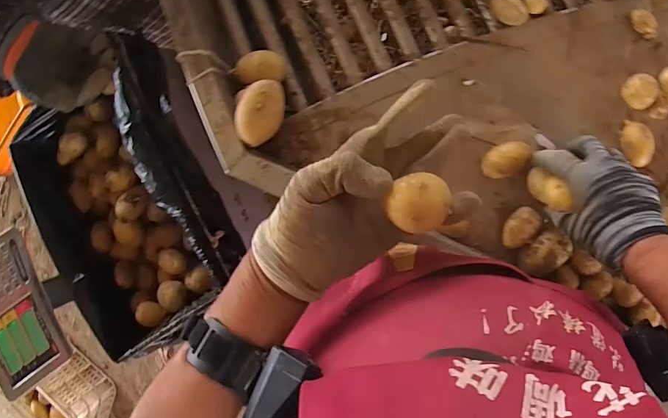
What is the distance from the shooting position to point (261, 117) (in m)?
0.393

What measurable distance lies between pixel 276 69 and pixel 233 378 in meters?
0.282

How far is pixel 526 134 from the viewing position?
16.85 inches

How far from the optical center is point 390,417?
0.546 ft

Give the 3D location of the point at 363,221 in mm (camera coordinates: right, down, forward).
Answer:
(20, 9, 314)

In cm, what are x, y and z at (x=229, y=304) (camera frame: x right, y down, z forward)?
(-7.6, 6.4, 30.8)

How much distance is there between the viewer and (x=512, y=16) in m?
0.396

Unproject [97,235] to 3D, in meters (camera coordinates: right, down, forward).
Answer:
(-0.410, 0.025, 0.694)

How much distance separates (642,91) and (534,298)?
11.09 inches

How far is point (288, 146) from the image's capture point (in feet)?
1.462

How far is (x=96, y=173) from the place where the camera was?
25.86 inches

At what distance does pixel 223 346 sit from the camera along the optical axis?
0.292m

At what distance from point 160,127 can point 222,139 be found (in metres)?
0.185

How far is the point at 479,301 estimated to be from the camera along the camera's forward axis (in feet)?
0.914

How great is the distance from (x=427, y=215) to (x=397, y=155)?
0.194 ft

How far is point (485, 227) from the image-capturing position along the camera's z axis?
0.440 metres

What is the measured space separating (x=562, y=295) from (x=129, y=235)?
62.0 cm
